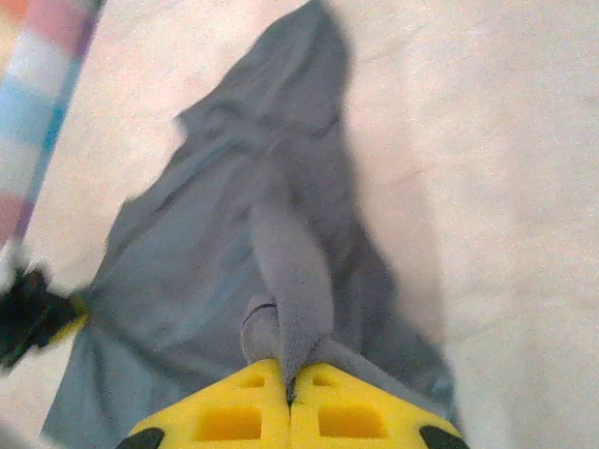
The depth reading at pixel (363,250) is 36.6 centimetres.
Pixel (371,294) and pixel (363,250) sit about 3.9 centimetres from each other.
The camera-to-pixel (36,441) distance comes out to 51.1 centimetres.
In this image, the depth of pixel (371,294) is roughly 35.3 centimetres.
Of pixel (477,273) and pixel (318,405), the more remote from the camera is pixel (477,273).
